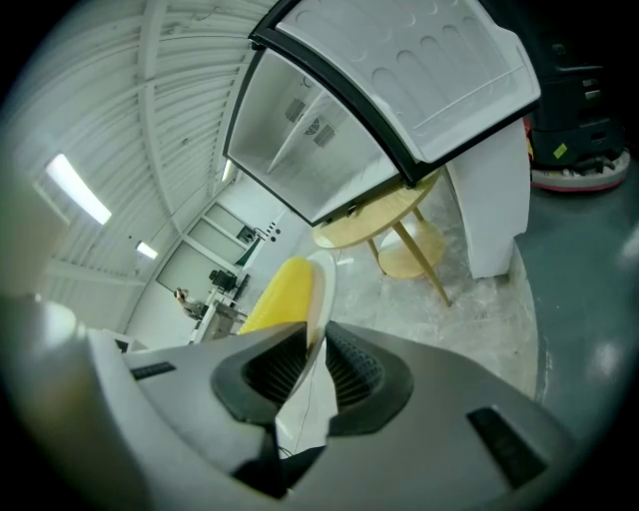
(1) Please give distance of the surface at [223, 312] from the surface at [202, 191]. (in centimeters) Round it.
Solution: 405
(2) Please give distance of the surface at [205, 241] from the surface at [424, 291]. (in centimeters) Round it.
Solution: 569
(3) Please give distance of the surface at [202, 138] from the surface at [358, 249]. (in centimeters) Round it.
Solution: 367
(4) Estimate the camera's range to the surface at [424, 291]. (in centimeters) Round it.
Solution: 79
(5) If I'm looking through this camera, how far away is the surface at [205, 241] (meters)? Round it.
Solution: 4.32
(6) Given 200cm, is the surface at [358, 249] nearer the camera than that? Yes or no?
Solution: yes
